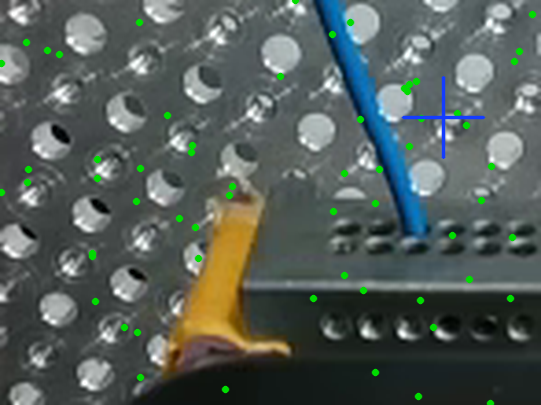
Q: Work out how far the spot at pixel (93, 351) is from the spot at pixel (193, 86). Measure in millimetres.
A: I'd say 78 mm.
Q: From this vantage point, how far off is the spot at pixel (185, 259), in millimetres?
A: It's about 281 mm away.
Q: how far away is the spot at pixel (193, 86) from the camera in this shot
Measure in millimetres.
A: Maybe 264 mm.
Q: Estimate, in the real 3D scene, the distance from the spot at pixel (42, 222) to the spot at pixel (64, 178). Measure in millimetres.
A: About 14 mm, straight-line.
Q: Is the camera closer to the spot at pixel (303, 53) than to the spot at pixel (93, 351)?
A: Yes
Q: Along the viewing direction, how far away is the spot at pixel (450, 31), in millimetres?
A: It's about 248 mm away.
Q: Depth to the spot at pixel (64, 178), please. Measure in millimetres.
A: I'd estimate 279 mm.
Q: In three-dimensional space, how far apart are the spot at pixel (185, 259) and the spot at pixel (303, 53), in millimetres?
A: They're about 62 mm apart.
